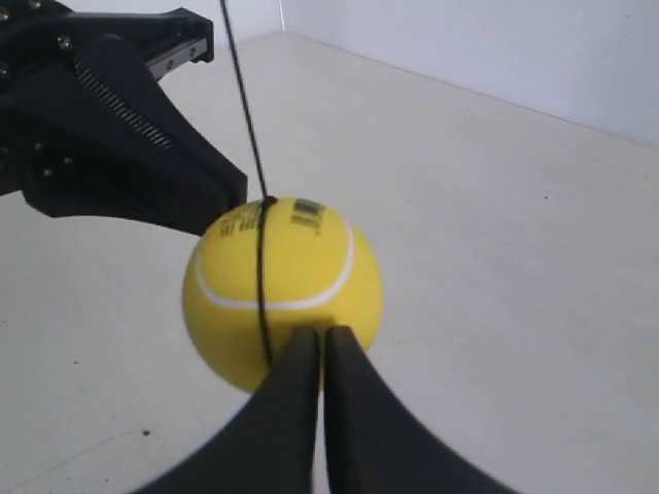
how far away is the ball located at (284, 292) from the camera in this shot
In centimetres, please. 10.8 cm.
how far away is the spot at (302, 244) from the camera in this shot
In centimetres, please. 11.3 cm.
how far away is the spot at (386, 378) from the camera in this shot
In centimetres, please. 29.4 cm.
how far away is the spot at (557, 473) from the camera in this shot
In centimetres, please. 24.0 cm.
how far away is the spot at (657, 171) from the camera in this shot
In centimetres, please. 45.7 cm.
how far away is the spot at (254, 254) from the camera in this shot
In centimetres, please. 11.0 cm.
